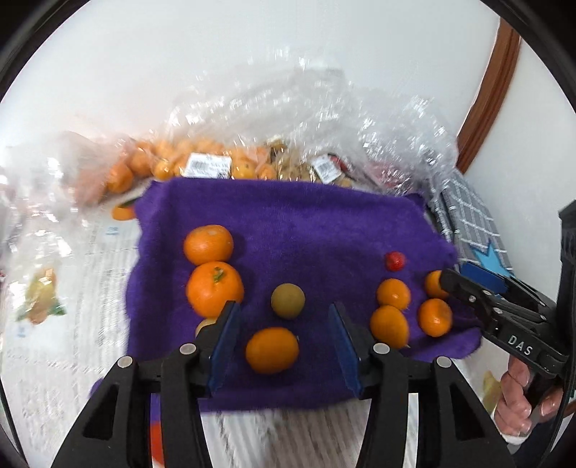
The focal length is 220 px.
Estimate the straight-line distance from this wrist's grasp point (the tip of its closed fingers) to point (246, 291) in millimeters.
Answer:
62

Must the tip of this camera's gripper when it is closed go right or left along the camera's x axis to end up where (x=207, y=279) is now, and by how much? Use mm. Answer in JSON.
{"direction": "left", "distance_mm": 53}

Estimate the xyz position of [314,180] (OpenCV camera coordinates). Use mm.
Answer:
(38, -88, 275)

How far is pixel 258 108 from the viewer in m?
0.27

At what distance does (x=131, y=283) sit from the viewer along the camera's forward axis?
0.14 metres

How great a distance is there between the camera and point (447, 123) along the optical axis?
0.701 ft

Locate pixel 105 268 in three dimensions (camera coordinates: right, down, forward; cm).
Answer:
(-17.5, 1.9, 16.4)

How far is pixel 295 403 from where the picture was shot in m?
0.11

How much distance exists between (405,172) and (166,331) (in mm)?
372

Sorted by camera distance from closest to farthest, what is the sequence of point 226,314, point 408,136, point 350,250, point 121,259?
point 226,314 < point 121,259 < point 350,250 < point 408,136

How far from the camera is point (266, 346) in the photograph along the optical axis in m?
0.13

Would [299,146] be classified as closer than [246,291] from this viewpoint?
No

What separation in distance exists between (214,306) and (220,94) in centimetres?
27.4

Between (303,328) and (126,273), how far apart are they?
16.9cm

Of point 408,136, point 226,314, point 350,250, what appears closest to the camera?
point 226,314

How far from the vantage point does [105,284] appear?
0.15 m

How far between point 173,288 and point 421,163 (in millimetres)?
367

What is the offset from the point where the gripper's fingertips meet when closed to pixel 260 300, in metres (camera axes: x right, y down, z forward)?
(-0.020, 0.008, 0.051)

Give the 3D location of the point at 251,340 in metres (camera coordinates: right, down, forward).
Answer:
(-0.022, 0.061, 0.138)

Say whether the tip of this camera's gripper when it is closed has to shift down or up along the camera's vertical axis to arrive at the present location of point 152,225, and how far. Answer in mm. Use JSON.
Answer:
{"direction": "up", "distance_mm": 54}

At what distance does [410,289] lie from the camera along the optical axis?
223 mm

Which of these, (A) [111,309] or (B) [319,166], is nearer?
(A) [111,309]

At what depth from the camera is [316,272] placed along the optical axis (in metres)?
0.21

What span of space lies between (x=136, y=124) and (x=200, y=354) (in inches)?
13.64

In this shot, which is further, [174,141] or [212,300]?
[174,141]

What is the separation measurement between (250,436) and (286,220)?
0.21 meters

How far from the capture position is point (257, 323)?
168 mm
